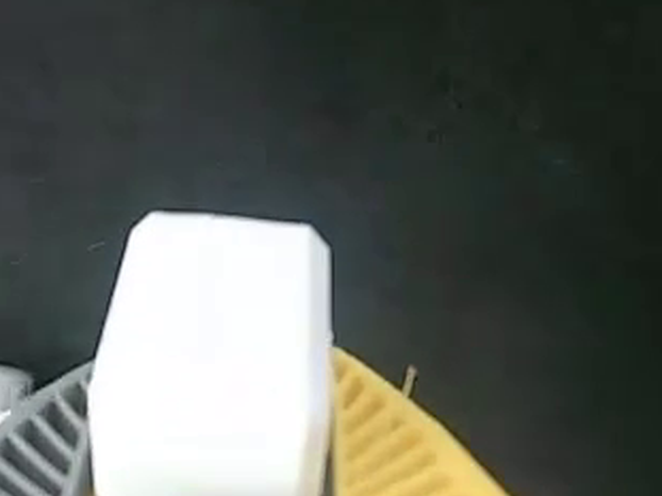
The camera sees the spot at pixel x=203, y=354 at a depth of 10.4 cm.
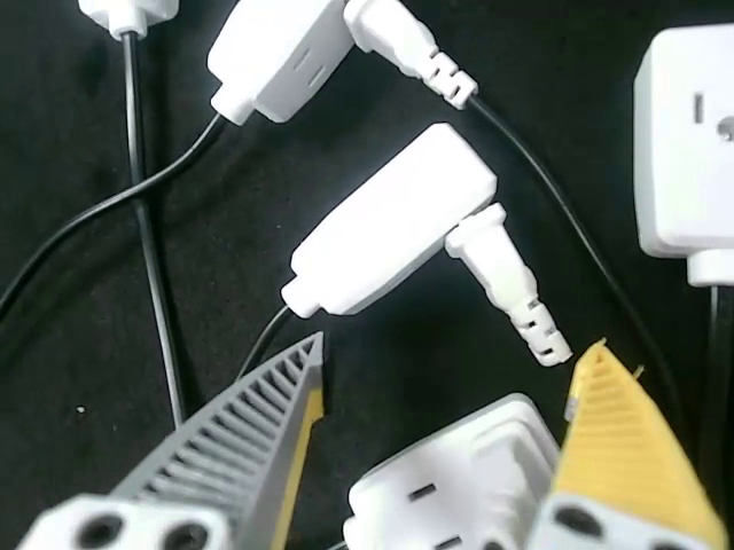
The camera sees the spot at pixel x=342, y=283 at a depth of 11.9 cm.
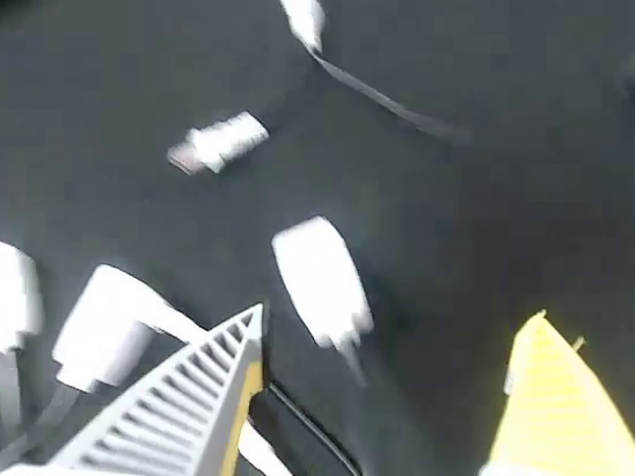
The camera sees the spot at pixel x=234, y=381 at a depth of 10.1 cm.
